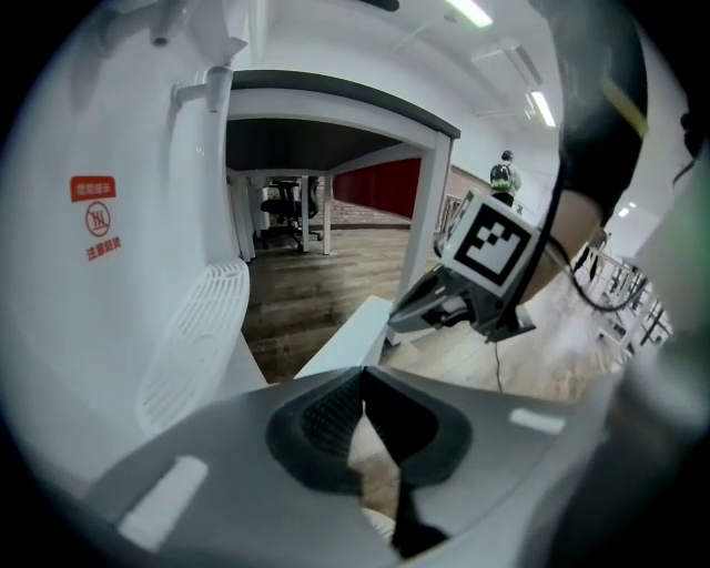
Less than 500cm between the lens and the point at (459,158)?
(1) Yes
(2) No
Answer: 1
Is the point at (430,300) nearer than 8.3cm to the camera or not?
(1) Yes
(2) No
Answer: 2
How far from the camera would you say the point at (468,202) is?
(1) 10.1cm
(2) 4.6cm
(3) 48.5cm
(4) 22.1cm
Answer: 1
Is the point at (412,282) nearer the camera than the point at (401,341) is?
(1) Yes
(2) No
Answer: 1
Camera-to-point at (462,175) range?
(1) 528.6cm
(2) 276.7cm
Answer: 2
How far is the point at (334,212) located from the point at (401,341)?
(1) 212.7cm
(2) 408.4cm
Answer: 1
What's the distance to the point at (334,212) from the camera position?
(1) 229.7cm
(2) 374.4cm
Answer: 1
